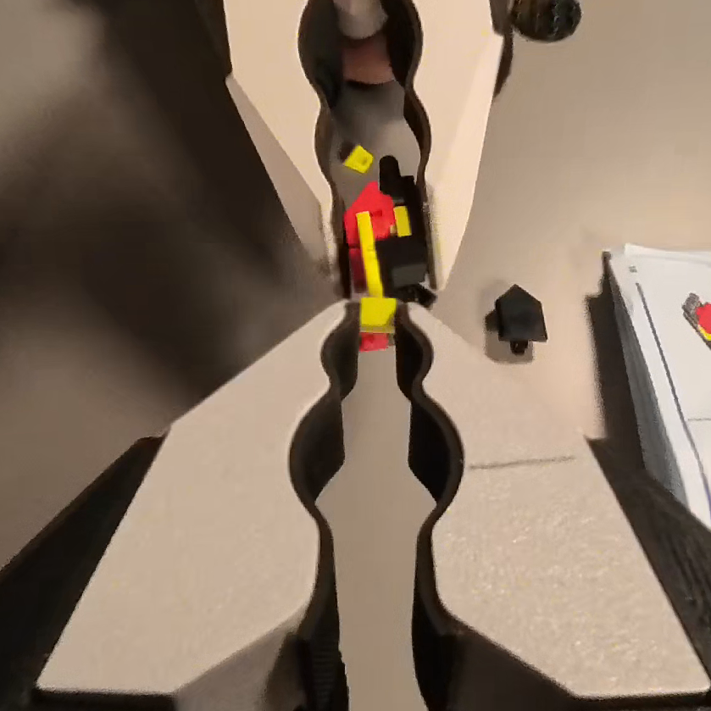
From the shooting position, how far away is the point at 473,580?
0.244 ft

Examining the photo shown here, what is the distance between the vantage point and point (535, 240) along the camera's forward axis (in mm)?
250

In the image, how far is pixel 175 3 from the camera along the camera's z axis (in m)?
0.30

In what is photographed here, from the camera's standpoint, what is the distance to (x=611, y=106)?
0.922 ft

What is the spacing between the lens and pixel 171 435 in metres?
0.10

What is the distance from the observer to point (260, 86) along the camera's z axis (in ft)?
0.58

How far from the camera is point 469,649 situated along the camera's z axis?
0.222ft

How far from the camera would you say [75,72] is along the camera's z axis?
283mm
